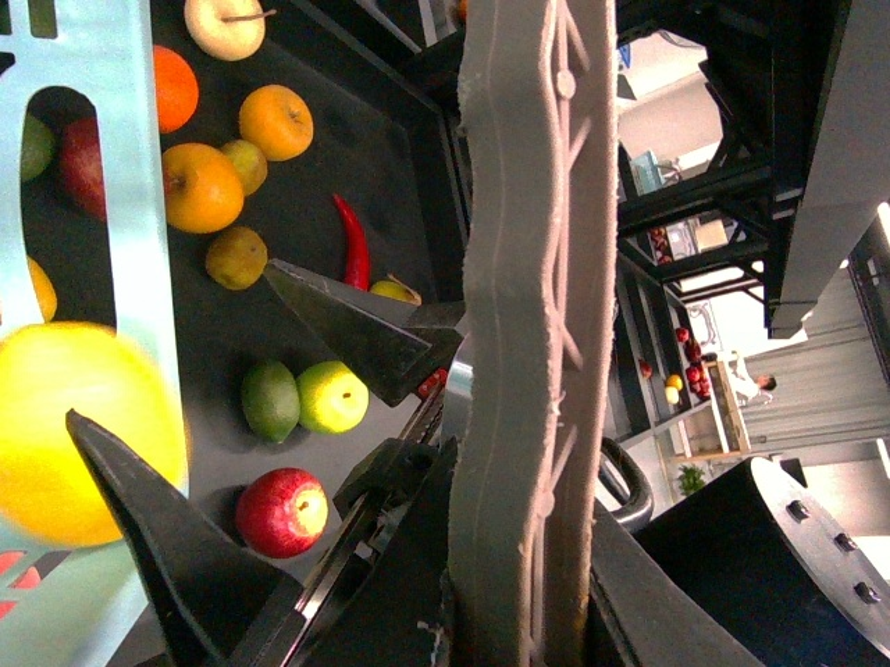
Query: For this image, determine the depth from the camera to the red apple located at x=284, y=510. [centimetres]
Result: approximately 48.7 centimetres
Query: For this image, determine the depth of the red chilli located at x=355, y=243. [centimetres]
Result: approximately 74.9 centimetres
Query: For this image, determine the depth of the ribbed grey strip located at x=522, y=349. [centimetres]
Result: approximately 6.4 centimetres
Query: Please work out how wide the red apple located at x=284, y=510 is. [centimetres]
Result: approximately 8.0 centimetres
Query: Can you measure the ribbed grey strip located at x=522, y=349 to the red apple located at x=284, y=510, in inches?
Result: approximately 18.6 inches
